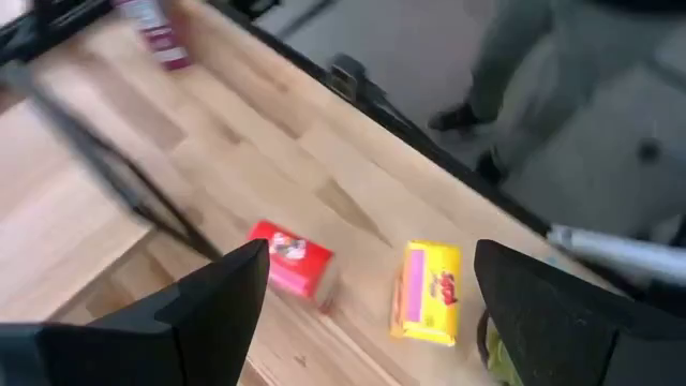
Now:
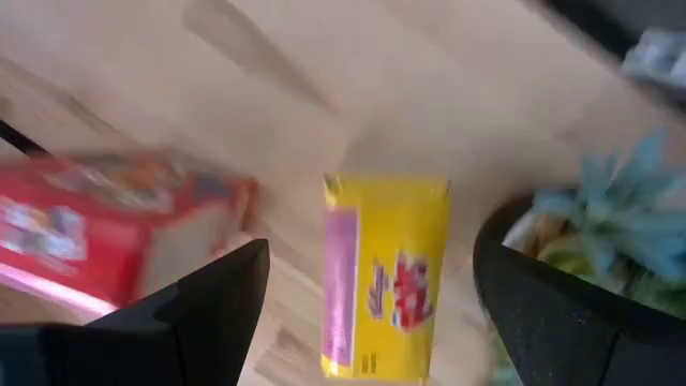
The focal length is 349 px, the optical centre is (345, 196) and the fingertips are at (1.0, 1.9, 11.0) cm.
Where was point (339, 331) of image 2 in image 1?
[413, 304]
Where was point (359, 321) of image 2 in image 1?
[425, 298]
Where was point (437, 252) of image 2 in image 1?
[458, 274]
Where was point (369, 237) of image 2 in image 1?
[429, 261]
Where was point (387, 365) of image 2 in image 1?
[438, 322]
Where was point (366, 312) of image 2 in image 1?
[428, 294]
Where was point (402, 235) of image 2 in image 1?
[443, 261]
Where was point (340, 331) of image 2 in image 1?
[414, 304]
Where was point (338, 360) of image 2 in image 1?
[411, 319]
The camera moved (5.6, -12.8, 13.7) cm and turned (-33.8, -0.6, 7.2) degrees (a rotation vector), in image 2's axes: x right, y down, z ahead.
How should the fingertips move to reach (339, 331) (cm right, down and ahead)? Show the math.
Same point in image 1: (413, 304)
Lens distortion: small
Corrected for the turn = (413, 304) rotated by (33.8, 0.6, -7.2) degrees = (417, 83)
Shift in y = 83 - 331 = -248 px
Pixels from centre = 83 - 196 = -113 px
Depth = (focal length * move down - pixels from centre * move ahead) / shift = (349 * (-12.8) - (-113) * 13.7) / (-248) = (-4467.2 - (-1548.1)) / (-248) = -2919.1 / (-248) = 11.8 cm
Right of the camera = (x - centre x) * depth / focal length = (339 - 345) * 11.8 / 349 = -0.2 cm
Down from the camera = (y - centre y) * depth / focal length = (331 - 196) * 11.8 / 349 = 4.6 cm
Offset = (right, down, depth) - fingertips = (-0.2, 4.6, 11.8) - (1.0, 1.9, 11.0) = (-1.2, 2.7, 0.8) cm
Between the fingers? no
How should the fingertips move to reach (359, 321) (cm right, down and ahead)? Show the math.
Same point in image 1: (425, 298)
Lens distortion: small
Corrected for the turn = (425, 298) rotated by (33.8, 0.6, -7.2) degrees = (429, 75)
Shift in y = 75 - 321 = -246 px
Pixels from centre = 75 - 196 = -121 px
Depth = (focal length * move down - pixels from centre * move ahead) / shift = (349 * (-12.8) - (-121) * 13.7) / (-246) = (-4467.2 - (-1657.7)) / (-246) = -2809.5 / (-246) = 11.4 cm
Right of the camera = (x - centre x) * depth / focal length = (359 - 345) * 11.4 / 349 = 0.5 cm
Down from the camera = (y - centre y) * depth / focal length = (321 - 196) * 11.4 / 349 = 4.1 cm
Offset = (right, down, depth) - fingertips = (0.5, 4.1, 11.4) - (1.0, 1.9, 11.0) = (-0.5, 2.2, 0.4) cm
Between the fingers? no
